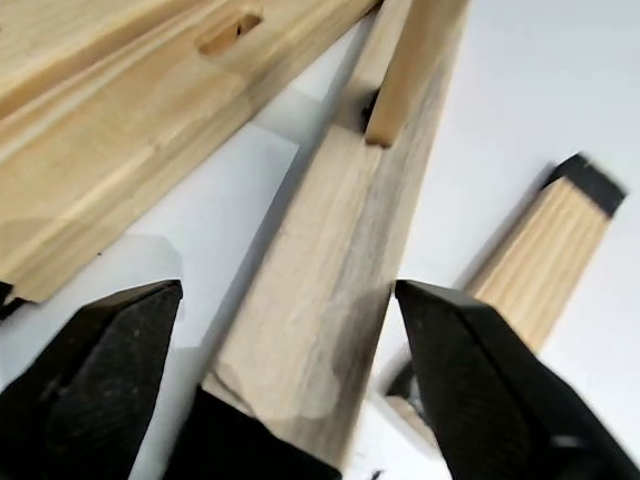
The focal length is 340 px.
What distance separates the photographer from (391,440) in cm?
9.4

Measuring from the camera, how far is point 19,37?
9.9cm

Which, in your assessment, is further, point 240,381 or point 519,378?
point 240,381

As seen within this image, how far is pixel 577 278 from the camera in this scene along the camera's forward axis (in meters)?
0.123

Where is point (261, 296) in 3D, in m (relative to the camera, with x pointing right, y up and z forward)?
(-0.016, -0.015, 0.089)

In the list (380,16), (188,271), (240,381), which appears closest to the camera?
(240,381)

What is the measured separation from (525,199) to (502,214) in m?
0.015

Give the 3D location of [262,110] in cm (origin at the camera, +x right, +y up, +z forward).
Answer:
(-2.3, 5.1, 13.9)

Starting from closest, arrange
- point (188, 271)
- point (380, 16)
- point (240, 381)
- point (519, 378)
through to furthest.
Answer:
point (519, 378)
point (240, 381)
point (188, 271)
point (380, 16)

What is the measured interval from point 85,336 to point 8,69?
0.086 metres

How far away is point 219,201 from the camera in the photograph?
0.383 ft

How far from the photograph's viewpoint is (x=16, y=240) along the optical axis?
7.8 centimetres

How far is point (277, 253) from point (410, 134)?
0.066 meters

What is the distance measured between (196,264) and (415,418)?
0.266ft

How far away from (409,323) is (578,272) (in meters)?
0.076

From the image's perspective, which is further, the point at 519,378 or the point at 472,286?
the point at 472,286

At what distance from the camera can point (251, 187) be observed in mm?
122

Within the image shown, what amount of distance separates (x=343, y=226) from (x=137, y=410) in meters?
0.070

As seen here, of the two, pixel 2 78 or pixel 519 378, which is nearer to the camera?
pixel 519 378

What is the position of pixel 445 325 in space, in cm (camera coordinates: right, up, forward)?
(2.7, -1.9, 7.3)

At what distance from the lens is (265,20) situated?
0.131 m

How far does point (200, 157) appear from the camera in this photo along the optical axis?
11.8 cm

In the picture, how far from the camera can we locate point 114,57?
0.108 m
